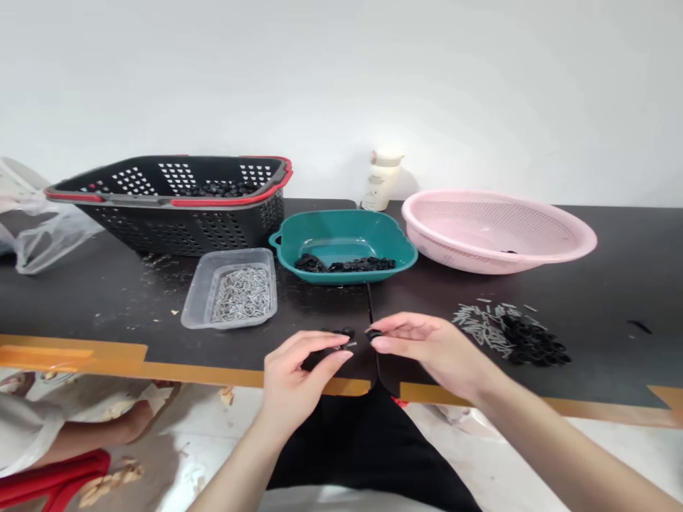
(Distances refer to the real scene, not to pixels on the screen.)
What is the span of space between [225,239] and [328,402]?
0.505 meters

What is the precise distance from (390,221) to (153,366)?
0.453m

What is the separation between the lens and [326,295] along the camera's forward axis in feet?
1.224

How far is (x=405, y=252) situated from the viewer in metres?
0.386

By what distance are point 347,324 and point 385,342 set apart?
0.102 metres

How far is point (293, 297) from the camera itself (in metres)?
0.364

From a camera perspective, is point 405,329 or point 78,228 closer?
point 405,329

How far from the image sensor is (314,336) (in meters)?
0.224

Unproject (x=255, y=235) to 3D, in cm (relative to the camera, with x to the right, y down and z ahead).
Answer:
(-15.1, -4.8, 38.2)

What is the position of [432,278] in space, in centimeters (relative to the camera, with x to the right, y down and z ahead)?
(17.7, 6.0, 48.0)

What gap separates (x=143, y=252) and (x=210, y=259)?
0.216 meters

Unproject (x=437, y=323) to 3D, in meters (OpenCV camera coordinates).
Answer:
(0.099, 0.094, 0.254)

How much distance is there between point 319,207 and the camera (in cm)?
64.2

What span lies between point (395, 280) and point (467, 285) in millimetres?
126

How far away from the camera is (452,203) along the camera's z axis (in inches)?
20.09

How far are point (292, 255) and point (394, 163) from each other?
1.128 ft

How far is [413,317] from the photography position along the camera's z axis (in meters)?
0.257

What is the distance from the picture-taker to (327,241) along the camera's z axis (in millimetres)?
463

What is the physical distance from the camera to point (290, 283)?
385 millimetres
